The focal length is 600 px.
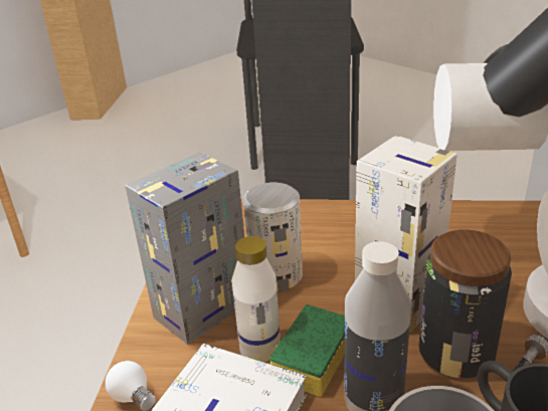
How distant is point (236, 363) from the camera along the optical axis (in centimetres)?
60.9

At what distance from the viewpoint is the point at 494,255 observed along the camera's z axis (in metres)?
0.555

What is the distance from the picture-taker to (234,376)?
59.5cm

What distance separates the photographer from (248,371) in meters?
0.599

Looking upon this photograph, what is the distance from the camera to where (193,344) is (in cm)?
67.5

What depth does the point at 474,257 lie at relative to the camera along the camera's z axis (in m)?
0.555

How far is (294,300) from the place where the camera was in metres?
0.724

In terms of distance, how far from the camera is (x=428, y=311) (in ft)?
1.930

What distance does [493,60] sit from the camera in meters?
0.624
